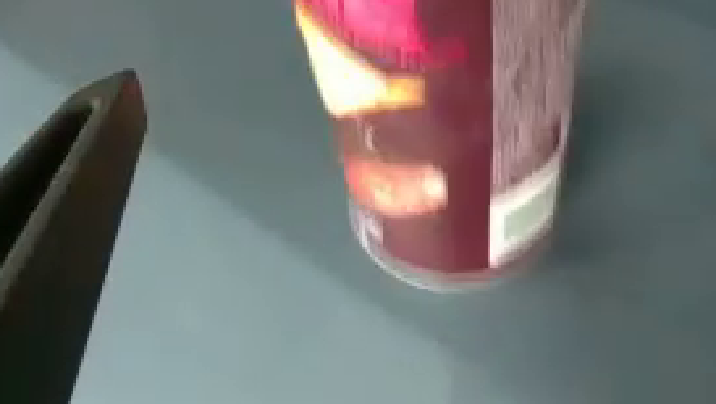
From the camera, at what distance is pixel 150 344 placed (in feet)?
0.859

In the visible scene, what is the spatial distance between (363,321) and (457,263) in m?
0.034

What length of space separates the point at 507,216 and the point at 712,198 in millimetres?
79

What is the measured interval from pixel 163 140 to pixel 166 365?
0.081 metres

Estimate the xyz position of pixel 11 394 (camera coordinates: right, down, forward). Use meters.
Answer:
(-0.033, 0.018, 0.087)

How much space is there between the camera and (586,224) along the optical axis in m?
0.262

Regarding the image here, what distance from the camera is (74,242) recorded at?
0.334ft

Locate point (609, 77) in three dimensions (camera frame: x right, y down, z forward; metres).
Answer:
(0.085, -0.042, 0.288)

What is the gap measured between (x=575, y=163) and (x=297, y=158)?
9.0cm

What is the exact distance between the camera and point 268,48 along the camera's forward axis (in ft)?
1.033

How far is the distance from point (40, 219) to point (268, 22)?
0.237 meters

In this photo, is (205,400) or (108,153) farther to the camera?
(205,400)

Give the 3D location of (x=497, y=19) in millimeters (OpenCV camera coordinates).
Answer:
(26, -34, 158)

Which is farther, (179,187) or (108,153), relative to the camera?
(179,187)

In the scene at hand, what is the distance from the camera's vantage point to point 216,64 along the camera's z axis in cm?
31.3

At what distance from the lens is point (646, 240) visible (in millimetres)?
257

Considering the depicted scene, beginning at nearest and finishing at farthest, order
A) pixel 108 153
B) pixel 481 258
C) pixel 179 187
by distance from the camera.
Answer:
pixel 108 153 < pixel 481 258 < pixel 179 187

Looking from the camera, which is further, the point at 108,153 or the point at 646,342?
the point at 646,342

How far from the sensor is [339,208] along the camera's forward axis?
0.277 metres

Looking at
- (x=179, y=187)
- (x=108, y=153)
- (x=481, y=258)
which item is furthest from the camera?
(x=179, y=187)

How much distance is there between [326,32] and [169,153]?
13.8 cm

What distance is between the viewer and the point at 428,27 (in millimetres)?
157

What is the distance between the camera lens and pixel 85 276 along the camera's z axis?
0.105 m
